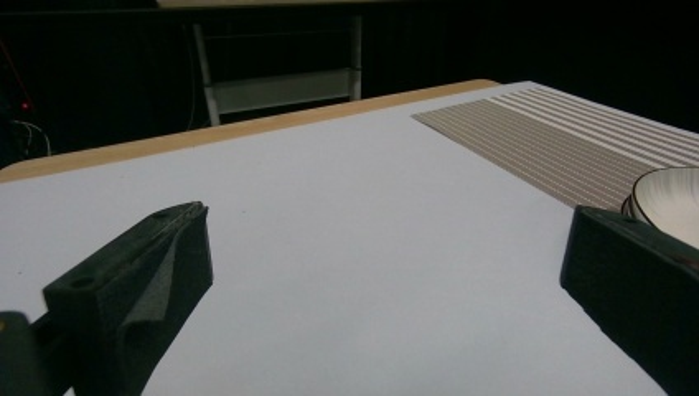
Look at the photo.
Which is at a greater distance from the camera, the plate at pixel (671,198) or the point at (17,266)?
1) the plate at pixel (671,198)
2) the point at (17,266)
1
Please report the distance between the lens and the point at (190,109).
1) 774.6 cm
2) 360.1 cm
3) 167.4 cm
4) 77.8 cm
3
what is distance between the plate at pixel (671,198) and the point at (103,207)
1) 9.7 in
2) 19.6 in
2
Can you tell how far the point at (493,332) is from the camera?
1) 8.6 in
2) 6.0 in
1
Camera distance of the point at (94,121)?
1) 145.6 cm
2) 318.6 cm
1
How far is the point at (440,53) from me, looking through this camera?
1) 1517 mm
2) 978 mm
1
